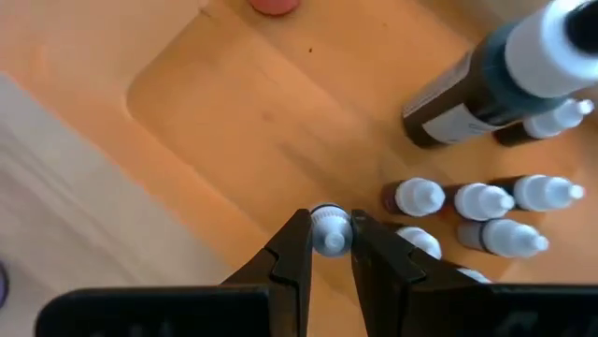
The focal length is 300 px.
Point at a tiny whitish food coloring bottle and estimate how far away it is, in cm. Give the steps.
Pixel: (329, 239)
Edges: (330, 204), (332, 256)
Size in pixels = sqrt((332 - 330)^2 + (256 - 204)^2) = 52 px
Physical size: about 1.8 cm
Distance = focal length * physical size / size in pixels = 300 * 1.8 / 52 = 10.4 cm
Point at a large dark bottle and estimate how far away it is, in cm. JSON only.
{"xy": [500, 80], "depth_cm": 9.6}
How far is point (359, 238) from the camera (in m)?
0.086
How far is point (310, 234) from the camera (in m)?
0.086
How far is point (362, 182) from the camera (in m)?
0.170
